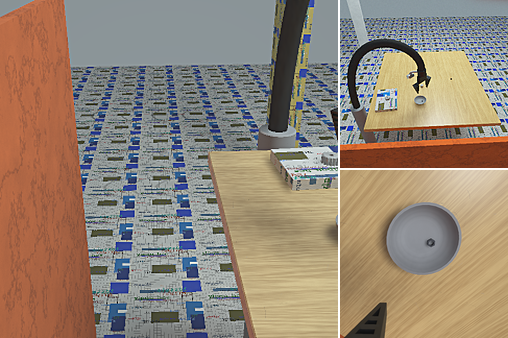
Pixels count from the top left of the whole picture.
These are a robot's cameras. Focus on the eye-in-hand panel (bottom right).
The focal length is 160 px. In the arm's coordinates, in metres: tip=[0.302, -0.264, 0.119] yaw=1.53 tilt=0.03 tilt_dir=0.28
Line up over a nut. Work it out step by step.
Nut: at (432, 244)
Spot straight below the gripper: (423, 250)
Gap right in the picture ~ 0.011 m
Gap up in the picture ~ 0.009 m
Picture right, in the arm's axes = (cos(yaw), sin(yaw)) = (cos(1.53), sin(1.53)) = (0.041, 0.999)
Picture up, in the arm's axes = (-sin(yaw), cos(yaw)) = (-0.999, 0.041)
Move = gap right * picture right + gap up * picture up = 0.011 * (0.041, 0.999) + 0.009 * (-0.999, 0.041) = (-0.009, 0.011) m
Target = tip + move = (0.302, -0.264) + (-0.009, 0.011) = (0.293, -0.253) m
Length of the move = sqrt((-0.009)**2 + 0.011**2) = 0.014 m
Lined up to begin with (within 0.02 m)? 0.014 < 0.02, so yes
